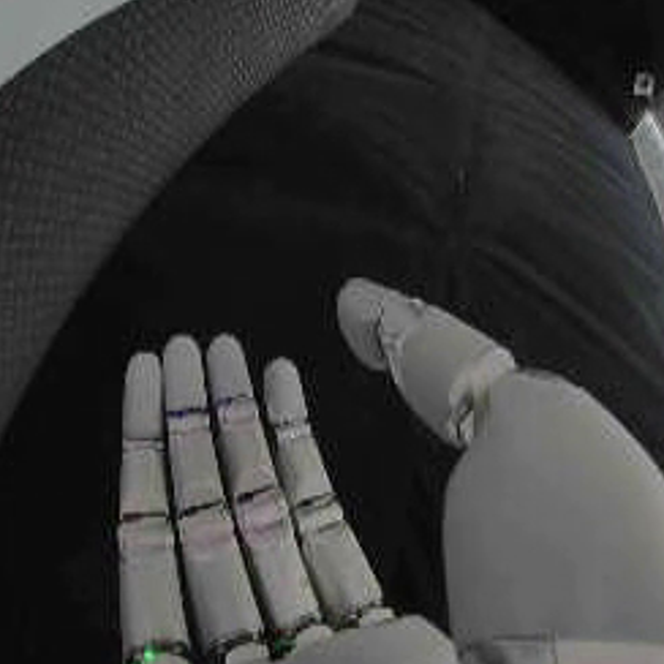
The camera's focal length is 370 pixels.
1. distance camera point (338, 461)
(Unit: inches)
approximately 24.4 in
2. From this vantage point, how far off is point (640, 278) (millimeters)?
approximately 1263 mm
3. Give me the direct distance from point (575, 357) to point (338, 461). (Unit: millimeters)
approximately 768 mm
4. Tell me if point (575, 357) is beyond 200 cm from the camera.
no
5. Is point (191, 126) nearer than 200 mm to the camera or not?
no
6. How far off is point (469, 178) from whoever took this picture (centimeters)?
approximately 114.2 cm
